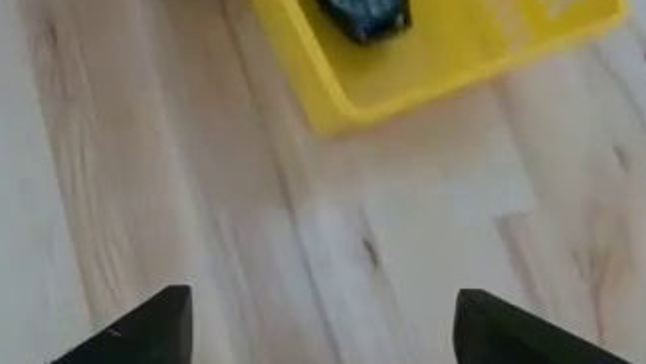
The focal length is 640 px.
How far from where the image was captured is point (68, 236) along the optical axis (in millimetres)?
215

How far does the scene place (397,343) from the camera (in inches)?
9.13

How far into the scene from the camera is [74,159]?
0.734 feet

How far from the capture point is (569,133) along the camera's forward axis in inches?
10.88

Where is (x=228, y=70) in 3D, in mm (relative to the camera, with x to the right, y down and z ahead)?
(-37, -43, 249)

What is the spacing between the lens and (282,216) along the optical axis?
0.774 feet

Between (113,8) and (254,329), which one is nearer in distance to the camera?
(254,329)

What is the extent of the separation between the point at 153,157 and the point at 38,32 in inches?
2.56

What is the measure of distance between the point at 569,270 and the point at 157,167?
162mm

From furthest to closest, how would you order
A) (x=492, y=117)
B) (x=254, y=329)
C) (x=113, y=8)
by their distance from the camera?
1. (x=492, y=117)
2. (x=113, y=8)
3. (x=254, y=329)

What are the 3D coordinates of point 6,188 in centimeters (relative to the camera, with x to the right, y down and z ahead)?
(-11.0, 0.2, 21.5)

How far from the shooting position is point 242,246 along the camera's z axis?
0.229 m

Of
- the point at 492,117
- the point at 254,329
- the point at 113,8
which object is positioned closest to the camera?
the point at 254,329

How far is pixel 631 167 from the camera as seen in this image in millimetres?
278

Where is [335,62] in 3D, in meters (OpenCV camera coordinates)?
(0.004, -0.047, 0.259)

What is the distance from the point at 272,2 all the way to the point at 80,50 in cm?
7.8

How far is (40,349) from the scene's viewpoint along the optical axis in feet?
0.664

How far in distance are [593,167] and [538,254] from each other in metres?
0.047

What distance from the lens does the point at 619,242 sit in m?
0.266

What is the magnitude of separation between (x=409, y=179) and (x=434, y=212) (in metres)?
0.016

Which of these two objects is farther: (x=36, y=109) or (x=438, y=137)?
(x=438, y=137)

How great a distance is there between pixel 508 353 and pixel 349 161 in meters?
0.164

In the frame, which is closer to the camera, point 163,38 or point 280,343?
point 280,343
